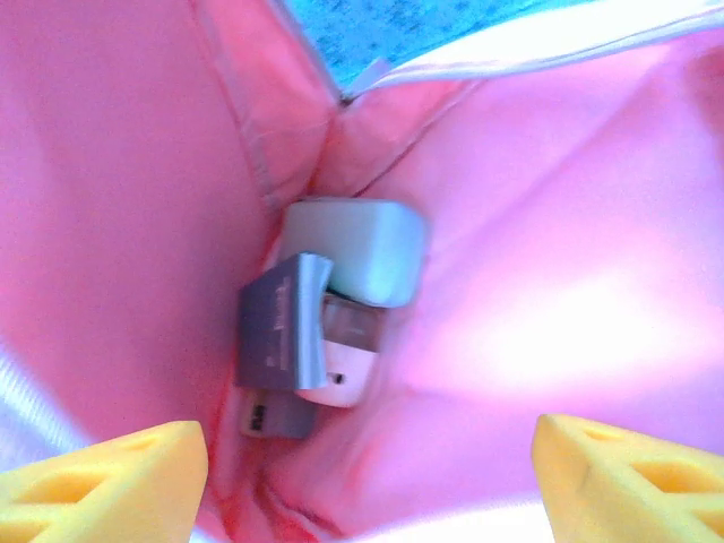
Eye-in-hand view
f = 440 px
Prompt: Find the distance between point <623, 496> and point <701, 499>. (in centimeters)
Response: ~0.9 cm.

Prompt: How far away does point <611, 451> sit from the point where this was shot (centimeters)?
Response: ~7.2 cm.

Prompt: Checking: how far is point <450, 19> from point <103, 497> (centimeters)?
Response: ~52.1 cm.

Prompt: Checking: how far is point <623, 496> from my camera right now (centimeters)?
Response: ~6.2 cm.

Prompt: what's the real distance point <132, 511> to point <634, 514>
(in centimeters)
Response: ~7.3 cm.

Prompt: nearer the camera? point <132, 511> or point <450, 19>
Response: Point <132, 511>.

